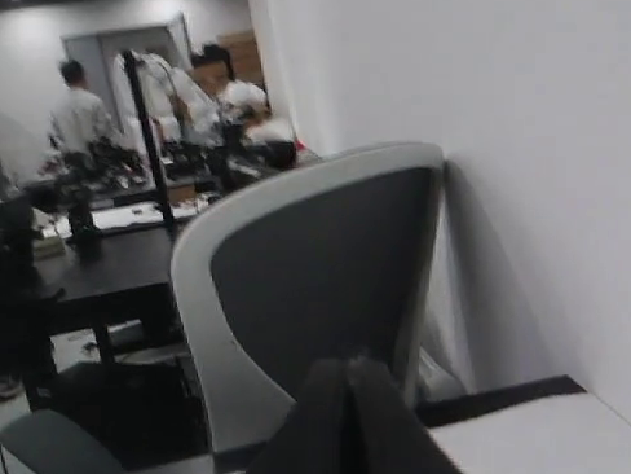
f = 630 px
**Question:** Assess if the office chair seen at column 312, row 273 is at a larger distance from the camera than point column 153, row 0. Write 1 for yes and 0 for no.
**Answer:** 0

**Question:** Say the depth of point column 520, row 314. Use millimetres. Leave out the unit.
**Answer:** 704

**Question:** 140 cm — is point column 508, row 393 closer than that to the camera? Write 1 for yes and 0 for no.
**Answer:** 1

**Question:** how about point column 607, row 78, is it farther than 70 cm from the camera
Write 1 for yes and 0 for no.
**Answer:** 0

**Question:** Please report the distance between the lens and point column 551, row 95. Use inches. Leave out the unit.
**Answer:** 21.8

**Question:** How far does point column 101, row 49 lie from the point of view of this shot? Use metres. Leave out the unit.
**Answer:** 5.366

